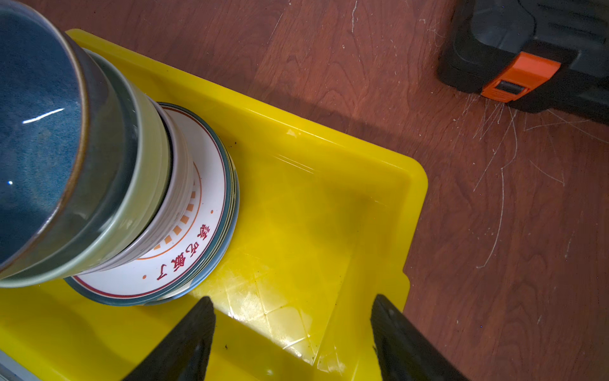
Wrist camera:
### If the camera pans steadily, which direction, left or right, makes the white printed plate seen at x=197, y=251 drop out of view soonest? Return JSON.
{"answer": "right"}

### If the robot shifts sideways to the camera's right, does it go away from or toward the pale-green bowl seen at x=145, y=184? Return JSON.
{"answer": "away from"}

